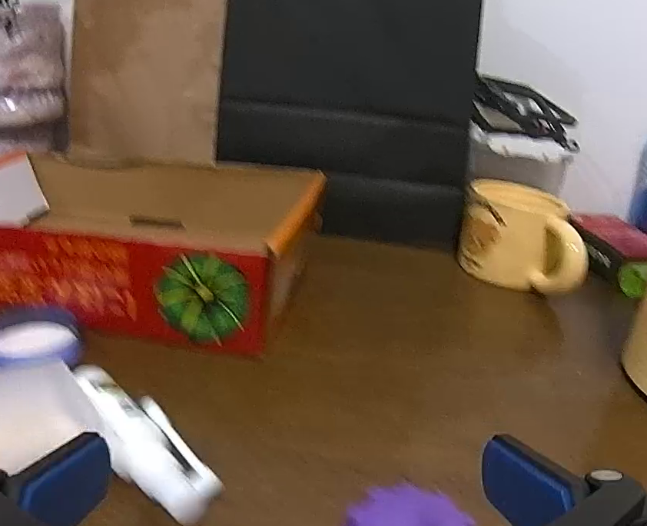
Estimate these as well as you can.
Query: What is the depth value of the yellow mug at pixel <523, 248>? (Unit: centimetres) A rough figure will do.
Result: 48 cm, roughly.
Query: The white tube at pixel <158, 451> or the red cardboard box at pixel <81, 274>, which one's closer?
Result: The white tube is nearer.
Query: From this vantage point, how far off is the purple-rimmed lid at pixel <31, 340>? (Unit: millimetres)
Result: Maybe 325 mm.
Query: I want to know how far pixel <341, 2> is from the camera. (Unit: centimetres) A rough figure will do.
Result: The camera is 52 cm from pixel <341, 2>.
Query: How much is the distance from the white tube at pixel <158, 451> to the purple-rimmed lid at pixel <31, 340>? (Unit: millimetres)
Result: Approximately 159 mm.
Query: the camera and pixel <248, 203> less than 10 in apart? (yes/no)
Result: no
